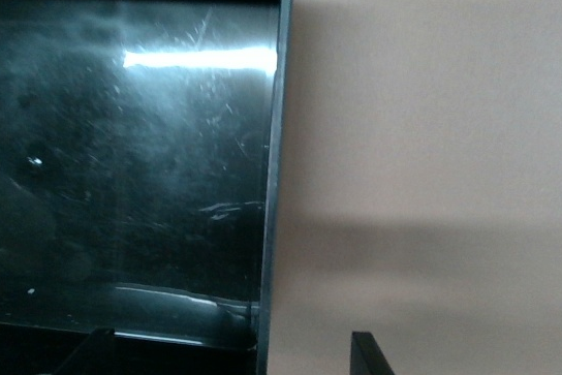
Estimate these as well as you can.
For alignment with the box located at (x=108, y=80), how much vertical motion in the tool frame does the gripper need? up: 12.1 cm
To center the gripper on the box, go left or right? left
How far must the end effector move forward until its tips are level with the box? 9.9 cm
